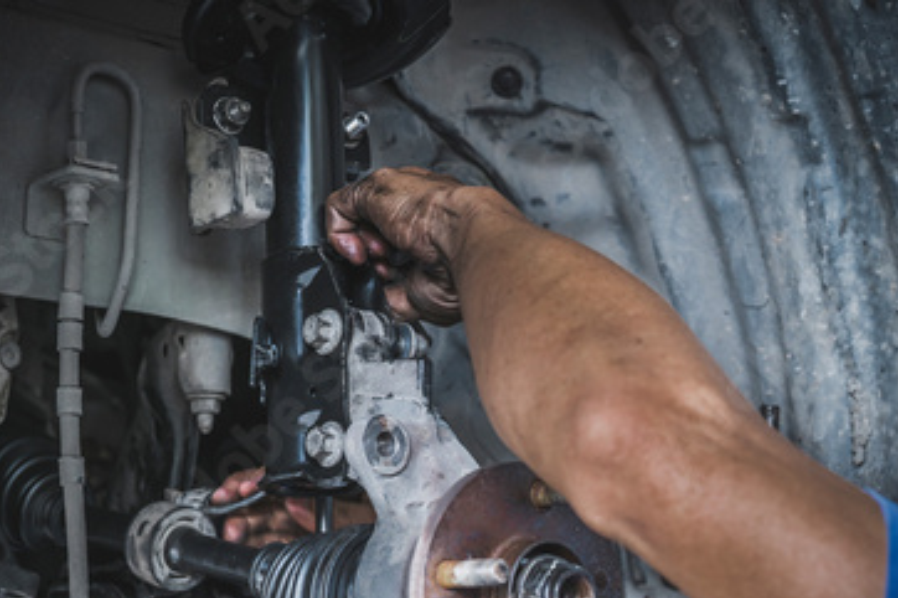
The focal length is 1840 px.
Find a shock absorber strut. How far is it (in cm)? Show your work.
Pixel: (303, 266)
Edges: (303, 490), (308, 13)
Size in the image = √((308 - 303)² + (490 - 13)²) = 477 px
Actual size ≈ 31.1 cm
Distance from the camera = focal length · actual size / size in the image = 1840 · 31.1 / 477 = 120.0 cm
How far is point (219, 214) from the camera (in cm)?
124.5
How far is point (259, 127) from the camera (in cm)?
125.3
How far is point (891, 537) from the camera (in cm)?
88.2
